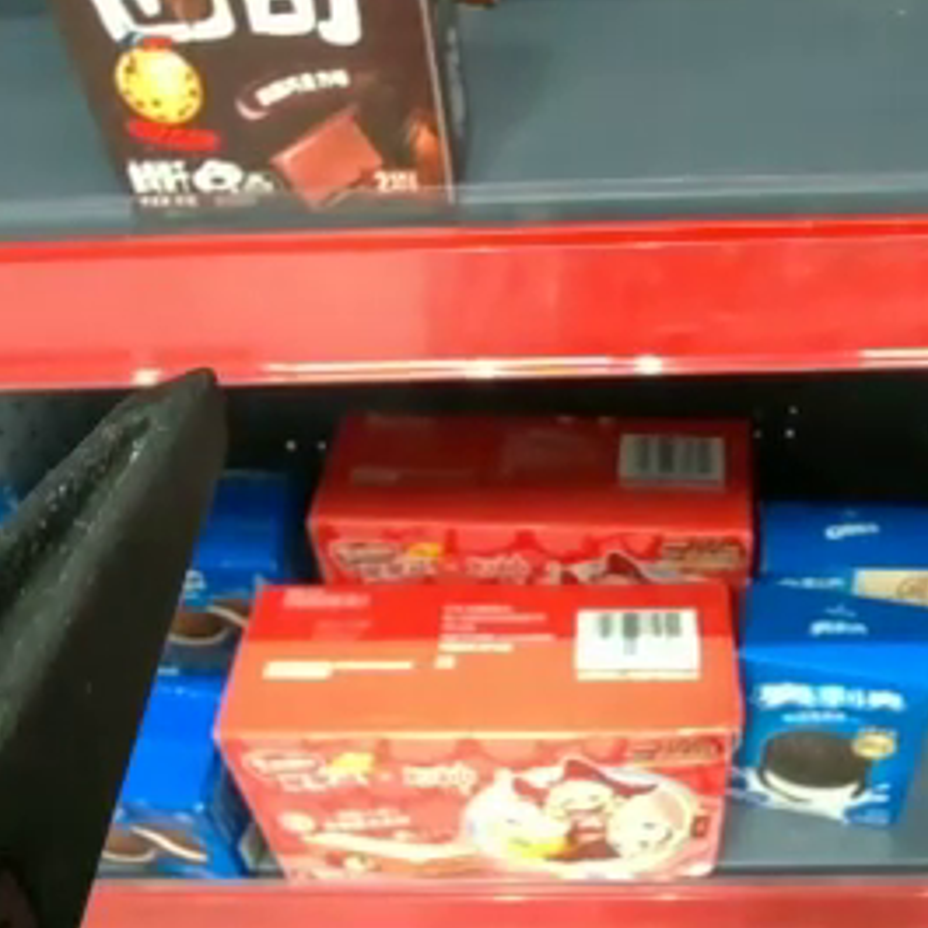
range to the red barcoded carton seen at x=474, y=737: 50.1 centimeters
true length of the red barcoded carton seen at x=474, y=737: 22.6 centimeters
